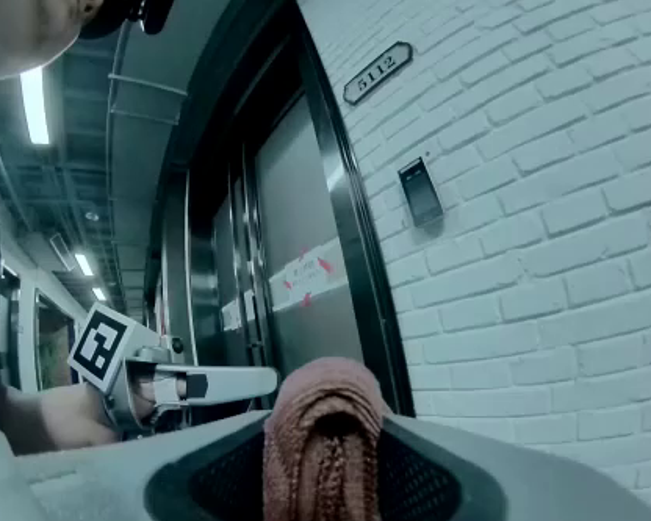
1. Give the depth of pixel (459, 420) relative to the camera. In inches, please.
15.9 in
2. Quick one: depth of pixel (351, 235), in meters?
0.634 m
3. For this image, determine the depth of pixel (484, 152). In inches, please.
17.0 in
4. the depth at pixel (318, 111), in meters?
0.788 m
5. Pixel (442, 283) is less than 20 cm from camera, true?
No
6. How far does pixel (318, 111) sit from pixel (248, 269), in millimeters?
1008 mm
